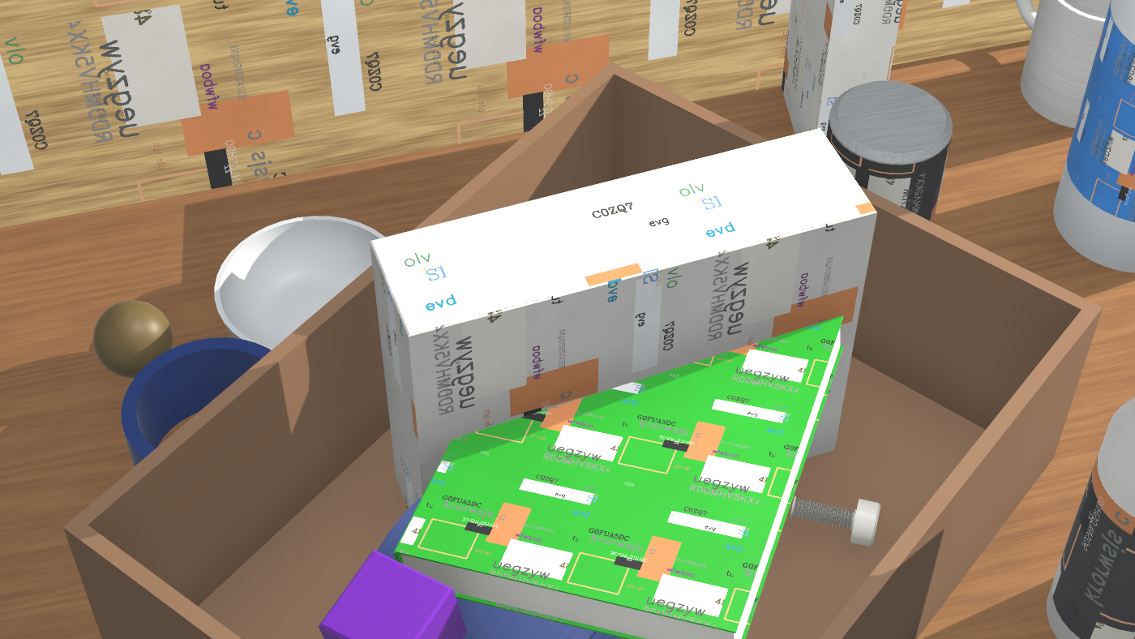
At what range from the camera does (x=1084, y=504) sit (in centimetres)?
84.8

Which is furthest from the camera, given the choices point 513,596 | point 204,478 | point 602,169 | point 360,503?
point 602,169

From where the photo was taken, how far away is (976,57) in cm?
120.1

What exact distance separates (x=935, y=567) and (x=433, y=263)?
27.4 cm

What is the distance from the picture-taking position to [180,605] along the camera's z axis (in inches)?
30.49

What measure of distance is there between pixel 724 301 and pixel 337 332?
0.192 metres

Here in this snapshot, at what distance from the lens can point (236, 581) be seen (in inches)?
36.29

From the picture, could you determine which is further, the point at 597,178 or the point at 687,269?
the point at 597,178

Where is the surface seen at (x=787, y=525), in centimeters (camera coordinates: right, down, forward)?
(11.4, 10.7, 94.6)

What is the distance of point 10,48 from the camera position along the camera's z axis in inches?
50.77

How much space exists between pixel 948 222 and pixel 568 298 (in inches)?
14.55

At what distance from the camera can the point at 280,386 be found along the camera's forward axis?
2.878 feet

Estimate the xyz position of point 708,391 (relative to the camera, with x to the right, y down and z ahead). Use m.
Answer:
(0.067, 0.034, 0.864)

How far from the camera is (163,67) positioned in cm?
133.7

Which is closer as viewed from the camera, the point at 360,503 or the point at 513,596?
the point at 513,596

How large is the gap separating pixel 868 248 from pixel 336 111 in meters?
0.649

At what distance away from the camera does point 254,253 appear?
1048 millimetres
